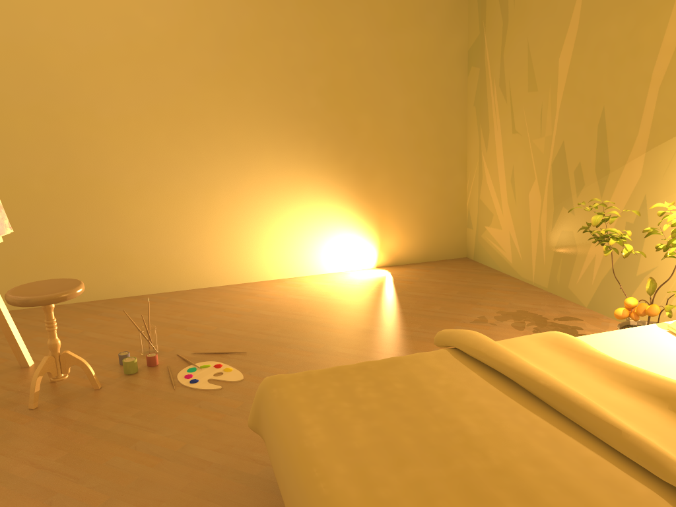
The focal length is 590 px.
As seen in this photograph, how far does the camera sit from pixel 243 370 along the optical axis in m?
3.11

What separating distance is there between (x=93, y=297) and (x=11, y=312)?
0.56m

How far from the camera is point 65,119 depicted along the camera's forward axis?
4.20 meters

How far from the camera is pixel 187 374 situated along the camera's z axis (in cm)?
307

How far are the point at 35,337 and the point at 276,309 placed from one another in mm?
1562

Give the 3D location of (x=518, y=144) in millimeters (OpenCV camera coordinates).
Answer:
(1360, -818, 4411)

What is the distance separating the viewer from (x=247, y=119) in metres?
4.56

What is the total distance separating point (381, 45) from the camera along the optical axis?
4751 millimetres

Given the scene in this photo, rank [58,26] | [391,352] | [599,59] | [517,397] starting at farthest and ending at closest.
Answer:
[58,26] → [599,59] → [391,352] → [517,397]

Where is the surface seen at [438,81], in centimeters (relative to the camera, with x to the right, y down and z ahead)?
(85, -145, 495)

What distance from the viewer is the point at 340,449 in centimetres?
156

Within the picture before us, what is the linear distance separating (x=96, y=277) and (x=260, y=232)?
130 cm

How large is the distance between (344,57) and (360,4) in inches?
16.6

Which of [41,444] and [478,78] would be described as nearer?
[41,444]

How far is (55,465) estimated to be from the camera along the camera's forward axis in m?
2.31

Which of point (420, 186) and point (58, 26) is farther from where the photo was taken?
point (420, 186)

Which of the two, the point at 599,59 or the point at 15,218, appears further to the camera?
the point at 15,218

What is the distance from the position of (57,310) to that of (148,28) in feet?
7.09

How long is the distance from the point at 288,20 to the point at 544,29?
188 cm

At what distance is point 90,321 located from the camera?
4.02 meters

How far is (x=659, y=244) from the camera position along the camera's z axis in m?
2.68

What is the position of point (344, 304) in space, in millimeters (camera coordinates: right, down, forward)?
(45, 359, 4164)

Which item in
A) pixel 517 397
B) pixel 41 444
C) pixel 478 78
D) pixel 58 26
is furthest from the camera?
pixel 478 78
